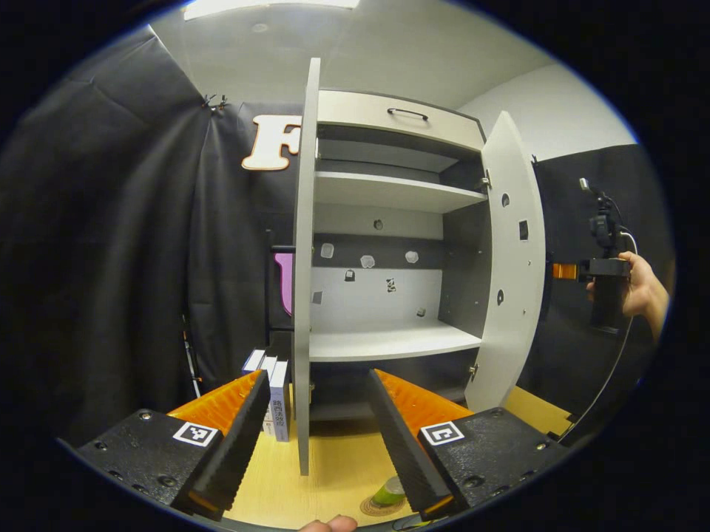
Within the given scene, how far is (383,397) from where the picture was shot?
0.112 metres

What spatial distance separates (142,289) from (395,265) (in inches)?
30.36

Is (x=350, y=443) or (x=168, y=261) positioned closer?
(x=350, y=443)

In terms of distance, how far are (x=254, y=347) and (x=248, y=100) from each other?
4.054 ft

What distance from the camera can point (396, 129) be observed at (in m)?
0.499

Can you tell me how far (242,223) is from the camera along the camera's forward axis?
0.777m

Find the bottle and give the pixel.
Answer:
[393,490]

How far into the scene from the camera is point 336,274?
73.9 cm

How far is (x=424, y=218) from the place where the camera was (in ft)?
2.544

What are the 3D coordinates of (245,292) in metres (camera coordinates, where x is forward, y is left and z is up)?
(0.790, 0.398, -0.113)

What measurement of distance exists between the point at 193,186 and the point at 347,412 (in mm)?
967

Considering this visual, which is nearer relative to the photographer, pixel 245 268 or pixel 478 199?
pixel 478 199

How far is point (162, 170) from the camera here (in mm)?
475

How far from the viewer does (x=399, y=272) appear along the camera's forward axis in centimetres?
77.5

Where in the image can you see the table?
(335, 466)

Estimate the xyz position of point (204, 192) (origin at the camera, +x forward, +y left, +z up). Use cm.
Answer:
(70.5, 54.5, 31.7)

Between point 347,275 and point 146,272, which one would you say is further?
point 347,275

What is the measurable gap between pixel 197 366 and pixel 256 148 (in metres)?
0.996

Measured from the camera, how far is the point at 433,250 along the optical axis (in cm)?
79.2
